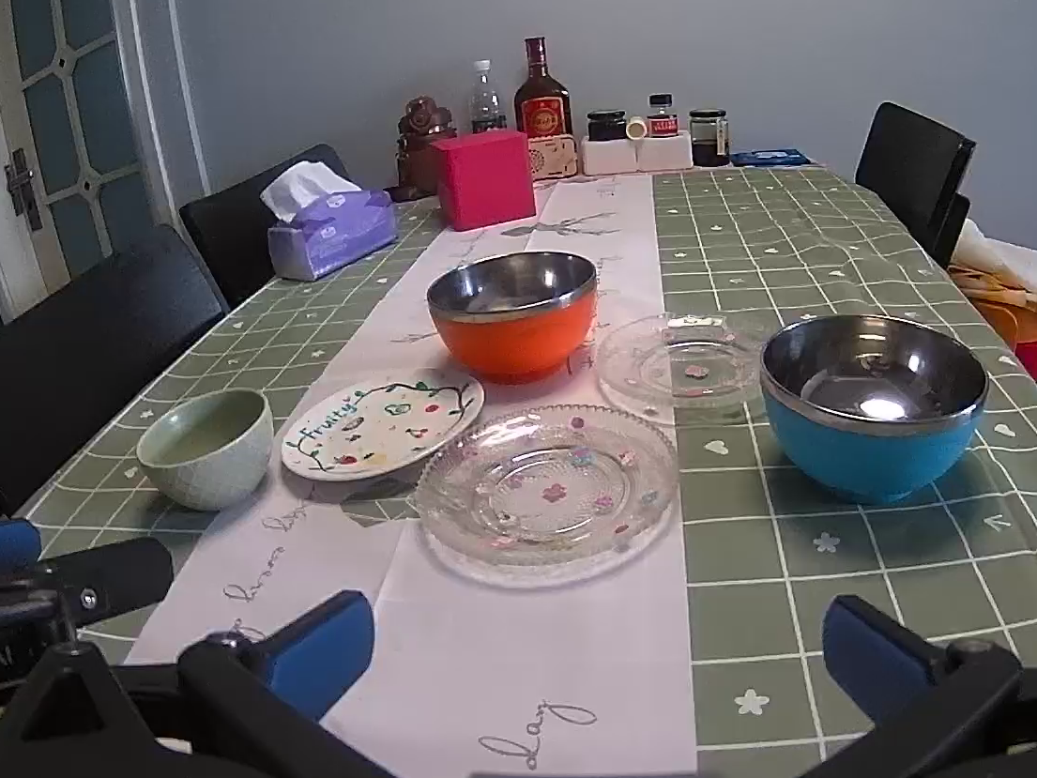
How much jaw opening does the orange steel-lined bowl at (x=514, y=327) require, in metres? 0.118 metres
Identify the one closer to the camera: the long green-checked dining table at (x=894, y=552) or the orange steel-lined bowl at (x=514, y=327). the long green-checked dining table
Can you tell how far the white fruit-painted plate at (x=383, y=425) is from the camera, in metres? 0.481 metres
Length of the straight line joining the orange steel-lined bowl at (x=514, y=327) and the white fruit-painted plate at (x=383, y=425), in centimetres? 11.6 centimetres
